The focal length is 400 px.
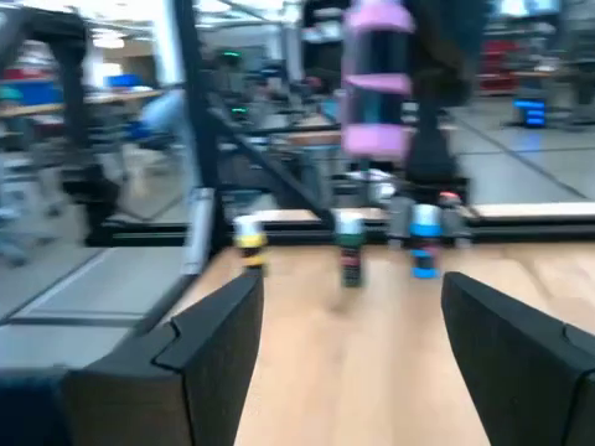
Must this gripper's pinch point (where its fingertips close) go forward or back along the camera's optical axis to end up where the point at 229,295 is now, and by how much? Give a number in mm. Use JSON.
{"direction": "back", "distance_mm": 21}

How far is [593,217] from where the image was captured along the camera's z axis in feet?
2.125

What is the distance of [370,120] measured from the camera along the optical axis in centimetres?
21.5

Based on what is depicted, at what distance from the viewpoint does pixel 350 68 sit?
220 mm

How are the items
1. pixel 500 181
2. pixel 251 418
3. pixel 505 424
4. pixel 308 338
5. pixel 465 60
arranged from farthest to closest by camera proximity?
pixel 500 181
pixel 308 338
pixel 251 418
pixel 465 60
pixel 505 424

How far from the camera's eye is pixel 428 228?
530 millimetres

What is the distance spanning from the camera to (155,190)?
14.196 ft

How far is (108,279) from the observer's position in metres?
2.527

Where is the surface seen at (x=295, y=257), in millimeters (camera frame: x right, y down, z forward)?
(-2, 56, 662)

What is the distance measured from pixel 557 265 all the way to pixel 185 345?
617 mm

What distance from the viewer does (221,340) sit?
73mm

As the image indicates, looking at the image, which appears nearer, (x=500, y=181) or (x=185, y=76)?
(x=185, y=76)

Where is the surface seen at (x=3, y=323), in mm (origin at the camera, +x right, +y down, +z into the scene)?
(-1512, 520, 2146)

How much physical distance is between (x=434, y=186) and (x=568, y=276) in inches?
8.72

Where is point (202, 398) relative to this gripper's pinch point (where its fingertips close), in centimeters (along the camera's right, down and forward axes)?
(-3.2, 1.1, -4.2)

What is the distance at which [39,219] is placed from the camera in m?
3.644

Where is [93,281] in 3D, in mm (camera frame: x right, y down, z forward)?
(-1237, 358, 2513)

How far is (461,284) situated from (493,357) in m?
0.020

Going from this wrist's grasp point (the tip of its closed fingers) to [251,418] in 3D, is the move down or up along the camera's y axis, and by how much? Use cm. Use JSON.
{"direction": "down", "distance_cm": 15.4}

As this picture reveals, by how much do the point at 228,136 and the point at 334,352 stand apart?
0.393 meters

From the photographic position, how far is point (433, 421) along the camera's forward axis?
330 millimetres

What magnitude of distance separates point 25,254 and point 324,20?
133.63 inches

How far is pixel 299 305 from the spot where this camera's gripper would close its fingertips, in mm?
423

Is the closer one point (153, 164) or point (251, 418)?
point (251, 418)

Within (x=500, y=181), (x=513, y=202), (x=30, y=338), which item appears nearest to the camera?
(x=30, y=338)

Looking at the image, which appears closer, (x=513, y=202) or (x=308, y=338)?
(x=308, y=338)

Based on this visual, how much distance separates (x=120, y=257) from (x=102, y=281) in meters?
0.376
